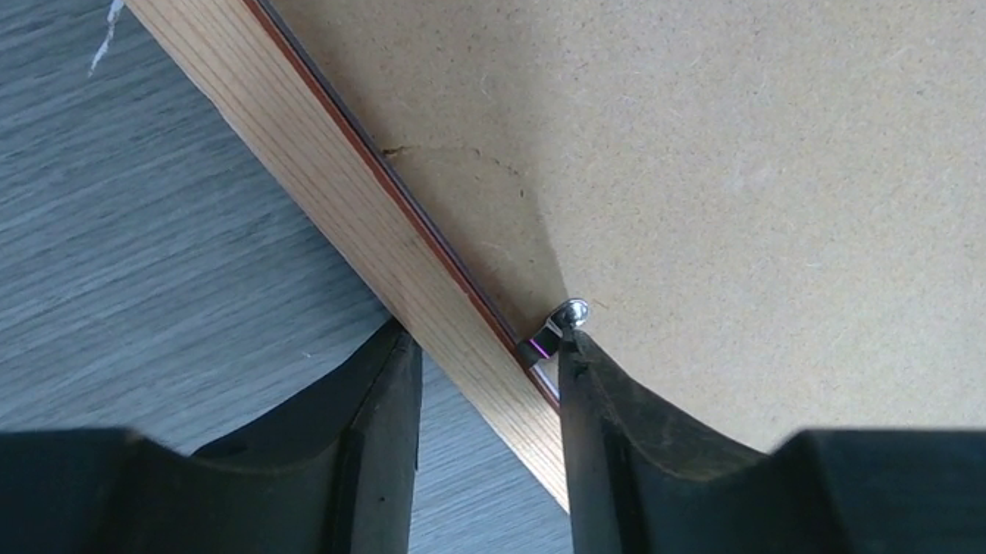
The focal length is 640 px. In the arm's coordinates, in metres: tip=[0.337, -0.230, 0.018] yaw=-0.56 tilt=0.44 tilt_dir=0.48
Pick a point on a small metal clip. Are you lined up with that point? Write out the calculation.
Small metal clip: pixel (567, 318)
Where the gripper would land: (491, 339)
Error right in the image: about 0.019 m
Error up in the image: about 0.002 m
Image right, in the arm's axes = (cos(yaw), sin(yaw)) = (cos(-0.56), sin(-0.56)) = (0.847, -0.531)
Image up, in the arm's axes = (-sin(yaw), cos(yaw)) = (0.531, 0.847)
Move = error right * image right + error up * image up = 0.019 * (0.847, -0.531) + 0.002 * (0.531, 0.847) = (0.017, -0.008) m
Goal = tip + move = (0.337, -0.230) + (0.017, -0.008) = (0.354, -0.238) m
Length of the move = sqrt(0.017^2 + (-0.008)^2) = 0.019 m
Lined up (within 0.02 m)? 0.019 < 0.02, so yes
